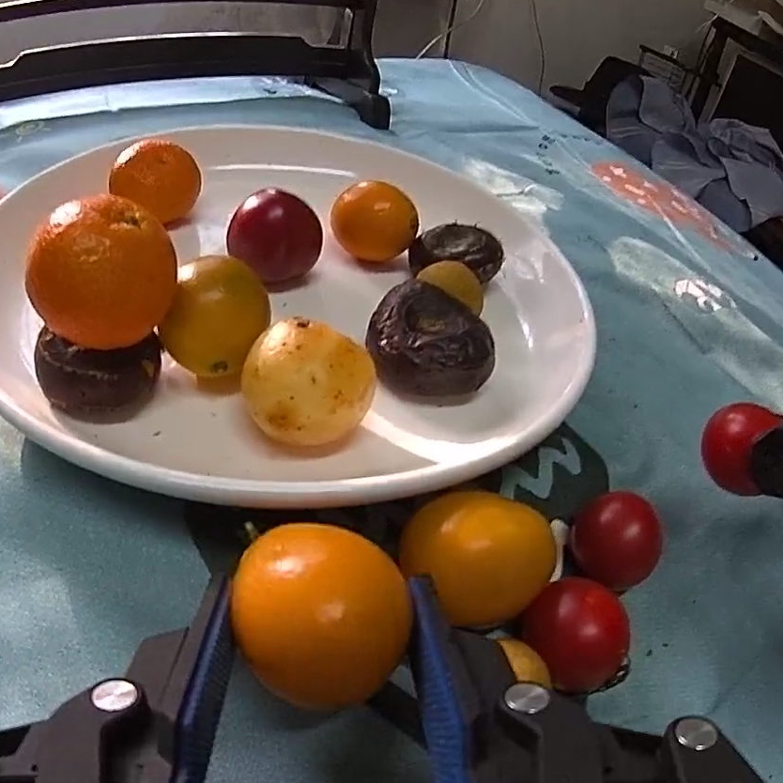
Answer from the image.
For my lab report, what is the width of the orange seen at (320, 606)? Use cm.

3.4 cm.

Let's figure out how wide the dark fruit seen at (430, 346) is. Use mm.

45 mm.

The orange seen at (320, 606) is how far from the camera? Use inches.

3.9 in.

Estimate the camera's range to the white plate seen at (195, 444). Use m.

0.174 m.

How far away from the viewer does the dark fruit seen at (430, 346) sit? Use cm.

18.7 cm.

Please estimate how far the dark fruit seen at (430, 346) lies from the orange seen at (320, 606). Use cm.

11.2 cm.

